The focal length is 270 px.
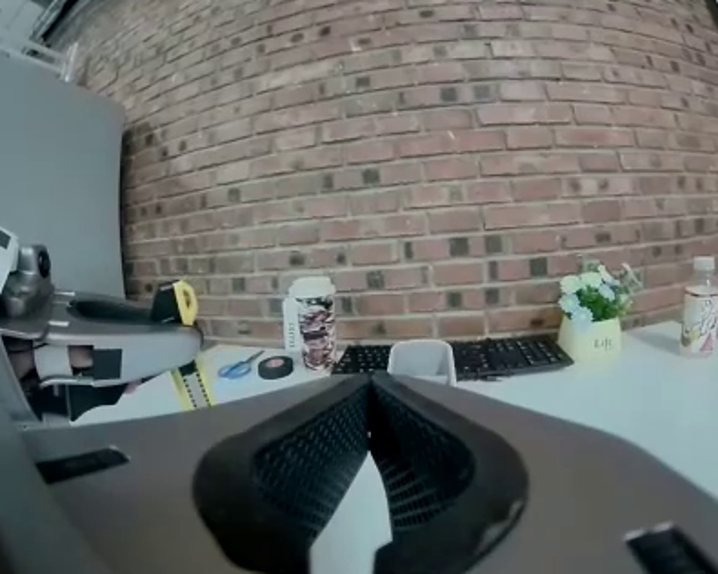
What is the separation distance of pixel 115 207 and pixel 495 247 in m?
1.049

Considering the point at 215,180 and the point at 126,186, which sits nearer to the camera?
the point at 215,180

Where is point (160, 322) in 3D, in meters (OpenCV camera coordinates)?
(-0.139, 0.029, 0.174)

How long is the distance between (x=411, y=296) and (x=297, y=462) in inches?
21.67

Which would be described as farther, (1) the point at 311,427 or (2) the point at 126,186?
(2) the point at 126,186

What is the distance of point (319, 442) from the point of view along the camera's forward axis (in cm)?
8.1

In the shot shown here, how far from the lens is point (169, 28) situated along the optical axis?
58.9 cm

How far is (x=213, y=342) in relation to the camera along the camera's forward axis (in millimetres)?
745

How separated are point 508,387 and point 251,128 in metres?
0.793

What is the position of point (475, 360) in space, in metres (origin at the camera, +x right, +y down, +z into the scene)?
(0.209, 0.138, 0.478)

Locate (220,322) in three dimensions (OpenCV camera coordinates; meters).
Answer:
(-0.379, 0.105, 0.726)

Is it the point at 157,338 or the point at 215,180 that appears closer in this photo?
the point at 157,338

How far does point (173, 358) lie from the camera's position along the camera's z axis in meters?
0.163

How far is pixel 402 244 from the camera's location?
1.925 feet

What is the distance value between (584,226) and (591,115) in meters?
0.268

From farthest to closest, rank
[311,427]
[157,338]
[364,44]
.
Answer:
[364,44] > [157,338] > [311,427]

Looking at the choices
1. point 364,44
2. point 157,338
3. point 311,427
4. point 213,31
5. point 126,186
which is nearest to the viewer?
point 311,427

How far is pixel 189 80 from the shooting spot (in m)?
0.611

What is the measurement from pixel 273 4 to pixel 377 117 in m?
0.506

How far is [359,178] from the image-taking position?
57.6 centimetres

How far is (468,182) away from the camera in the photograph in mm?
531

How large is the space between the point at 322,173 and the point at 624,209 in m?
0.722

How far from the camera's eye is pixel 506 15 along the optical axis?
41.5cm
